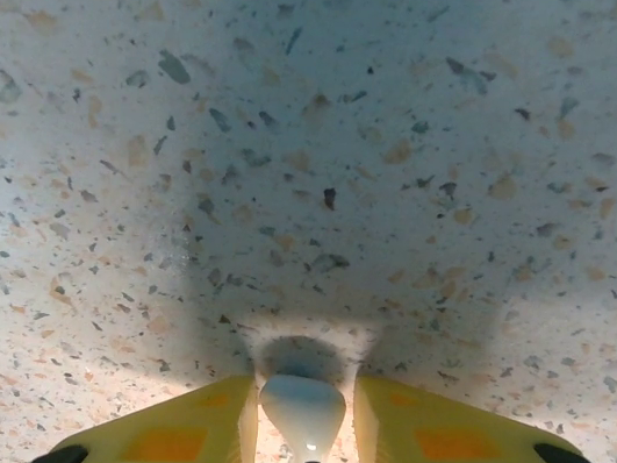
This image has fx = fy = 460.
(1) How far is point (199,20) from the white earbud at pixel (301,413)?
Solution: about 6.6 cm
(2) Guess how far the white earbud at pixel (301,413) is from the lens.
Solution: about 8.1 cm
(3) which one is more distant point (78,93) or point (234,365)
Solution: point (234,365)
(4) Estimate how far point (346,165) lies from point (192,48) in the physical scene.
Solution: about 2.7 cm
